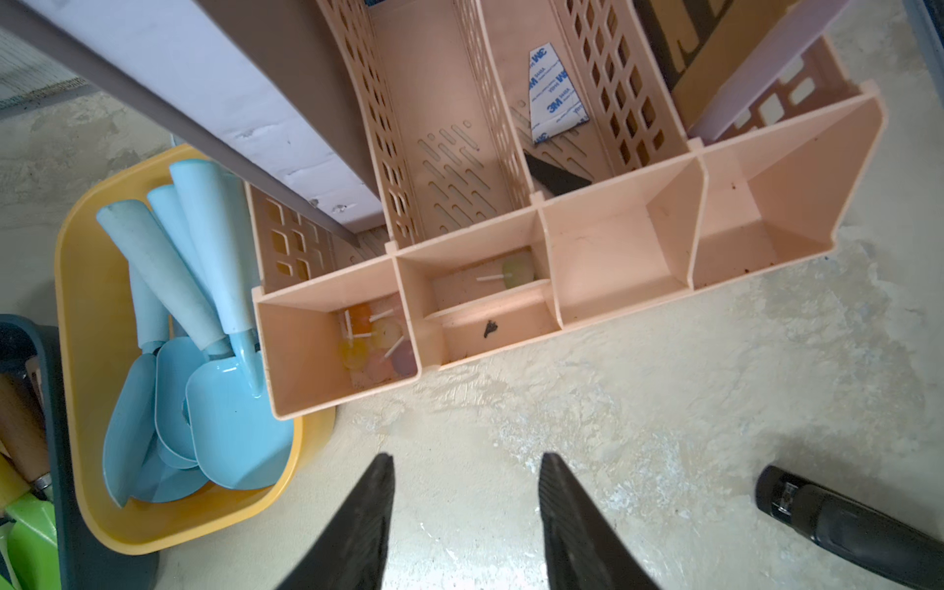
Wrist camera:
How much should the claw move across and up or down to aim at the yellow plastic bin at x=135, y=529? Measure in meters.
The horizontal and vertical correction to target the yellow plastic bin is 0.218 m to the left and 0.139 m down.
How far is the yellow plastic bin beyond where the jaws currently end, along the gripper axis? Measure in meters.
The approach depth from the fingertips to the yellow plastic bin is about 0.065 m.
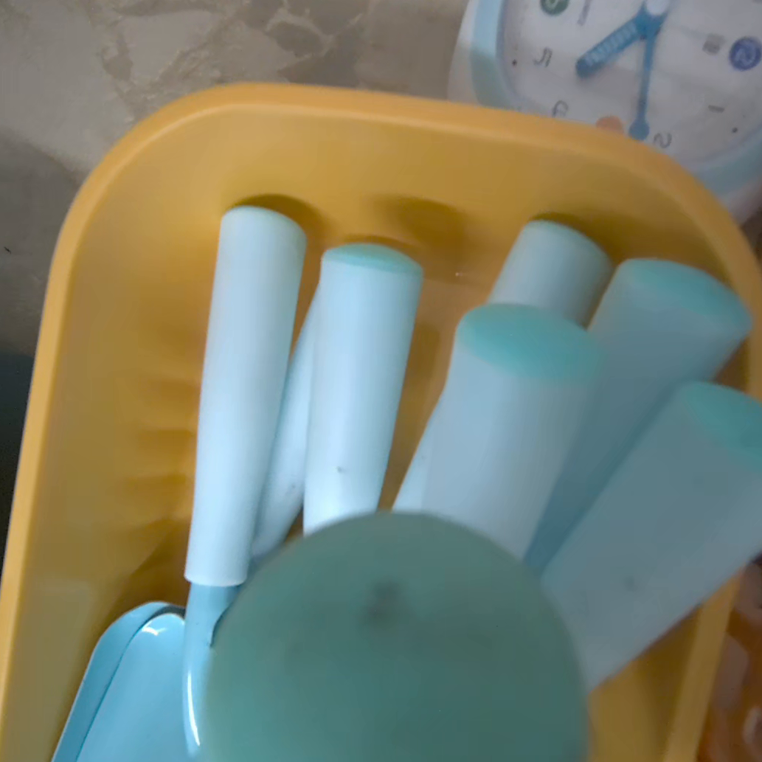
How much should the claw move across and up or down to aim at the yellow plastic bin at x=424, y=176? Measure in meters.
The horizontal and vertical correction to target the yellow plastic bin is 0.007 m to the right and 0.087 m up.
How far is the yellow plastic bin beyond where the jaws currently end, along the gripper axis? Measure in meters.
The approach depth from the fingertips to the yellow plastic bin is about 0.074 m.
